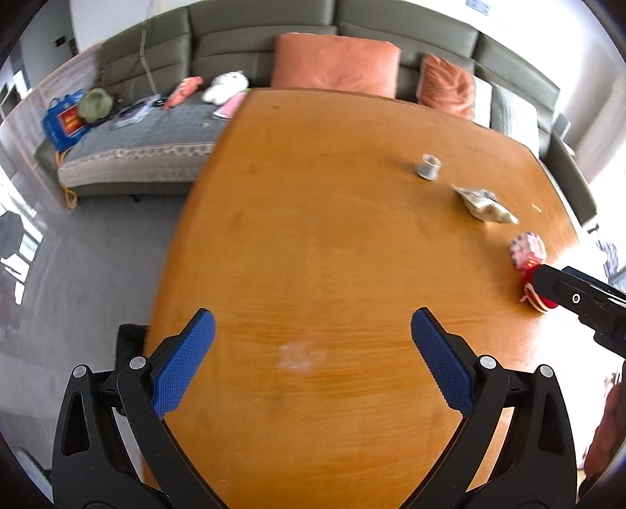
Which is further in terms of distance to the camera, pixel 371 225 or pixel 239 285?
pixel 371 225

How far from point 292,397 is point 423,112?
54.4cm

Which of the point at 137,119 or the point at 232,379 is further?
the point at 137,119

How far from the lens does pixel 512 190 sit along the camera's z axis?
328mm

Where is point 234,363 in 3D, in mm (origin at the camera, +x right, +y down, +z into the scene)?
(-68, 97, 182)

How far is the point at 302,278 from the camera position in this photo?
0.739 feet

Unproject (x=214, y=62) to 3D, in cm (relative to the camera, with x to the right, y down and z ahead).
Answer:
(-50.3, -94.5, 86.9)

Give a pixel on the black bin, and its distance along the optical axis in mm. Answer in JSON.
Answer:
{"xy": [131, 338], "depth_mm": 612}

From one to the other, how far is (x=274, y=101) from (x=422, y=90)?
0.861 m

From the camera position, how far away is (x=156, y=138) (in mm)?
743

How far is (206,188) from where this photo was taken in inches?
10.78

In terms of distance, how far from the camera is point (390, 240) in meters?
0.252

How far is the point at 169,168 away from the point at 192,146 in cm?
14.0

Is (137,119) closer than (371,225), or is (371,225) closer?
(371,225)

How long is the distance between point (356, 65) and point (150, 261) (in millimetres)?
1280

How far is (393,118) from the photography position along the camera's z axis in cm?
38.8

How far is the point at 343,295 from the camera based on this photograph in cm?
21.9

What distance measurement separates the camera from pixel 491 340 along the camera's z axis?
0.199 m
